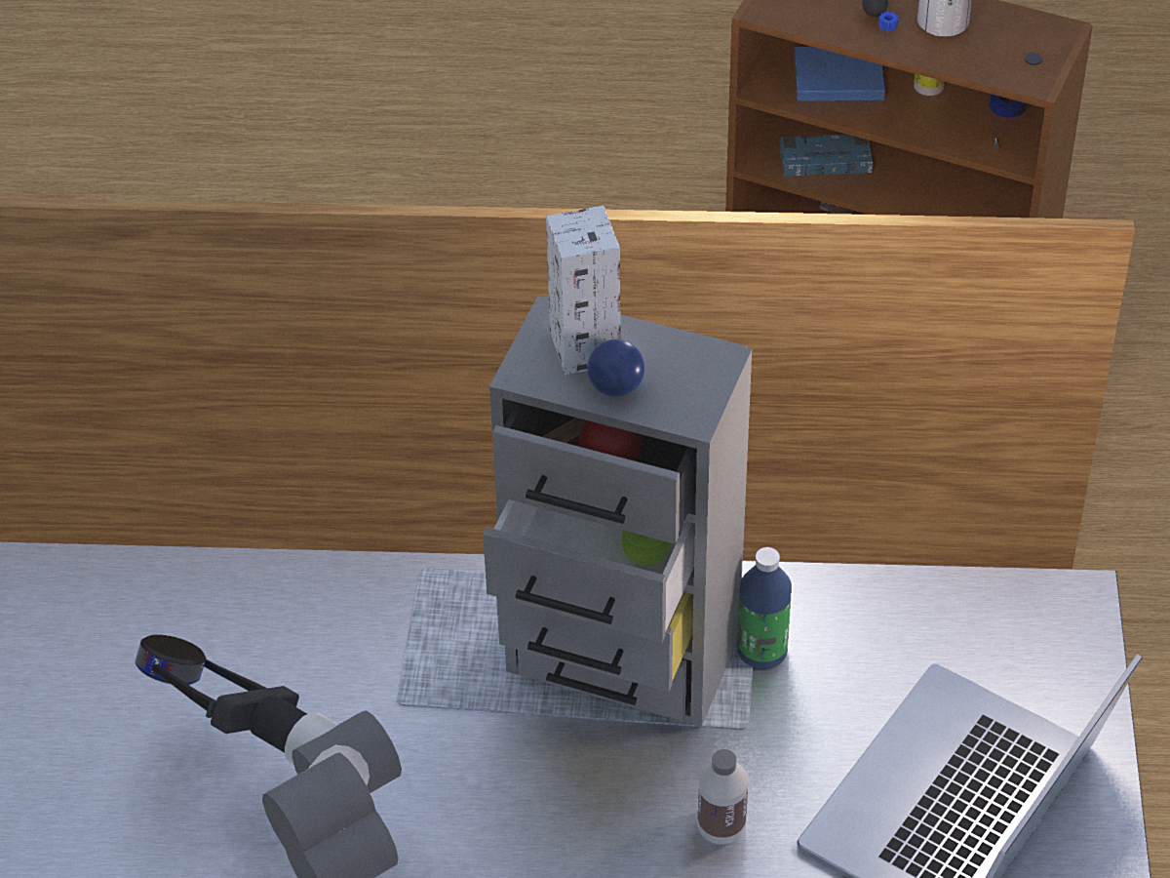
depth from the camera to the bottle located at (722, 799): 3.30 m.
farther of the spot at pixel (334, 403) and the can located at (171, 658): The spot at pixel (334, 403).
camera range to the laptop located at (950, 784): 3.41 m.
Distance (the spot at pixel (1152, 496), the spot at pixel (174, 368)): 1.69 m.
